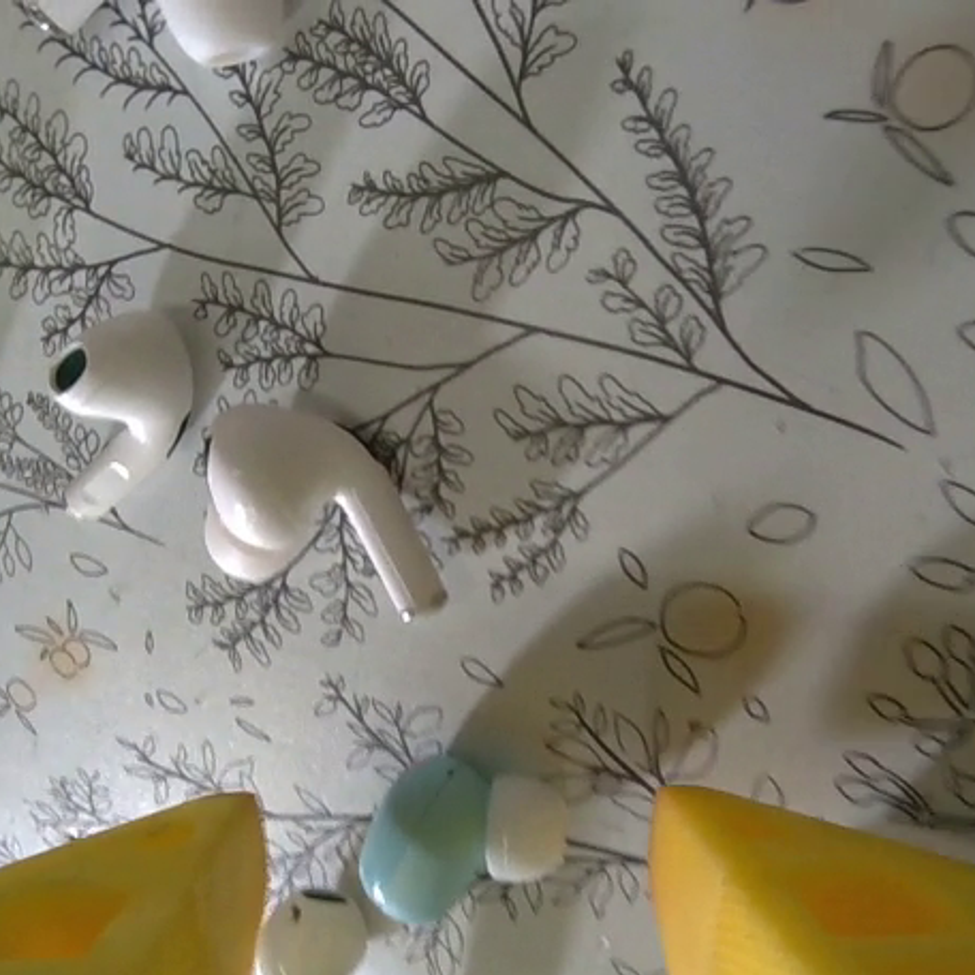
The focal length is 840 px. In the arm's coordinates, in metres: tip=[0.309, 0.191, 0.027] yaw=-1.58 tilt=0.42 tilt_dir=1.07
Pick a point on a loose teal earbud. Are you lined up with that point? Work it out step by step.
Loose teal earbud: pixel (426, 839)
Where the gripper would land: (490, 780)
Error right in the image ≈ -0.005 m
Error up in the image ≈ -0.005 m
Image right, in the arm's axes = (cos(yaw), sin(yaw)) = (cos(-1.58), sin(-1.58)) = (-0.009, -1.000)
Image up, in the arm's axes = (-sin(yaw), cos(yaw)) = (1.000, -0.009)
Move = error right · image right + error up · image up = -0.005 · (-0.009, -1.000) + (-0.005) · (1.000, -0.009) = (-0.005, 0.005) m
Goal = tip + move = (0.309, 0.191) + (-0.005, 0.005) = (0.304, 0.196) m
Length of the move = √((-0.005)² + 0.005²) = 0.007 m
Lined up (within 0.02 m)? 0.007 < 0.02, so yes
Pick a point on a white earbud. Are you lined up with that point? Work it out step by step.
White earbud: pixel (319, 952)
Where the gripper would land: (490, 780)
Error right in the image ≈ -0.029 m
Error up in the image ≈ -0.039 m
Image right, in the arm's axes = (cos(yaw), sin(yaw)) = (cos(-1.58), sin(-1.58)) = (-0.009, -1.000)
Image up, in the arm's axes = (-sin(yaw), cos(yaw)) = (1.000, -0.009)
Move = error right · image right + error up · image up = -0.029 · (-0.009, -1.000) + (-0.039) · (1.000, -0.009) = (-0.039, 0.029) m
Goal = tip + move = (0.309, 0.191) + (-0.039, 0.029) = (0.270, 0.220) m
Length of the move = √((-0.039)² + 0.029²) = 0.049 m
Lined up (within 0.02 m)? 0.049 ≥ 0.02, so no
